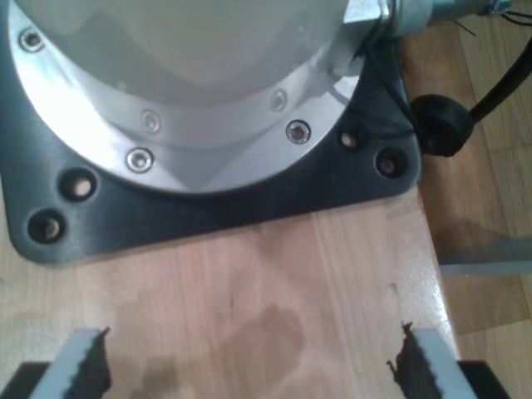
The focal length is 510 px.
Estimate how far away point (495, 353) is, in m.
1.02
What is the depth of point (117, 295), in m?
0.18
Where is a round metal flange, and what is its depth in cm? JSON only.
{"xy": [78, 101], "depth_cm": 11.6}
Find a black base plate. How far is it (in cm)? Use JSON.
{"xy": [122, 216], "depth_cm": 17.6}
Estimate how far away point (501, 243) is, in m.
1.09
